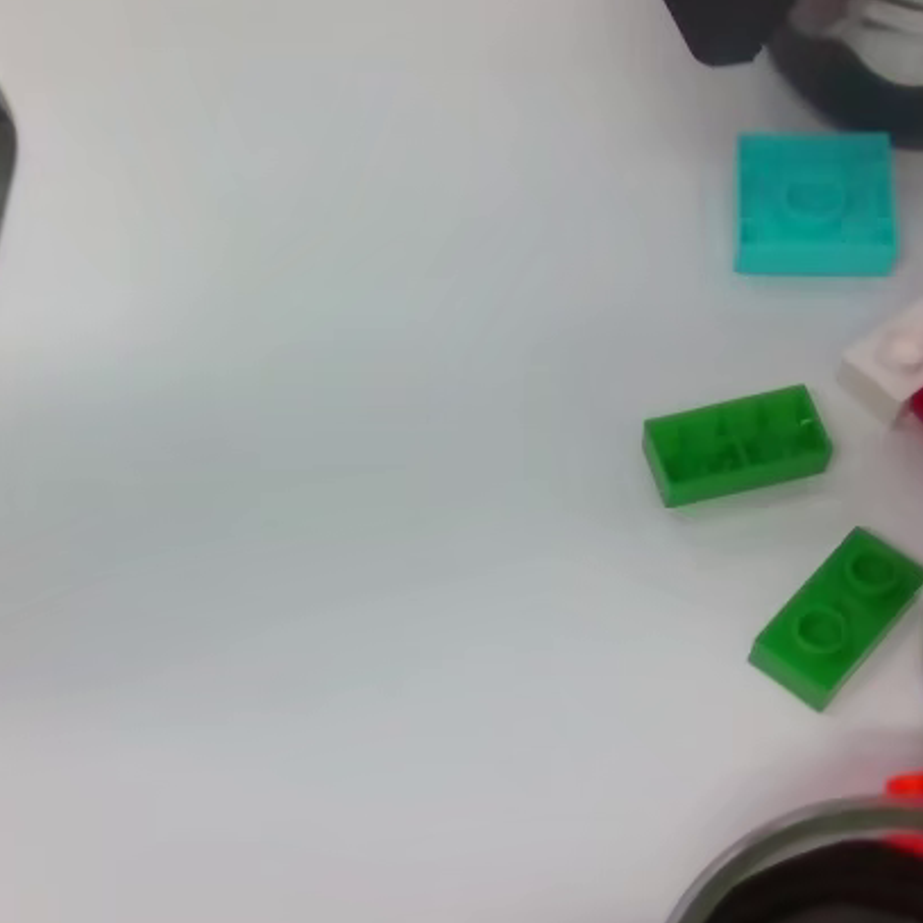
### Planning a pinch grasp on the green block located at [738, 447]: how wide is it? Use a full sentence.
The width of the green block located at [738, 447] is 18 mm.

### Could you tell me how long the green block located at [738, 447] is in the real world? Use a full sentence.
Measured end to end, the green block located at [738, 447] is approximately 33 mm.

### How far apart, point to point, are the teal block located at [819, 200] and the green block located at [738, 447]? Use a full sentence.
The green block located at [738, 447] lies at a distance from the teal block located at [819, 200] of about 63 mm.

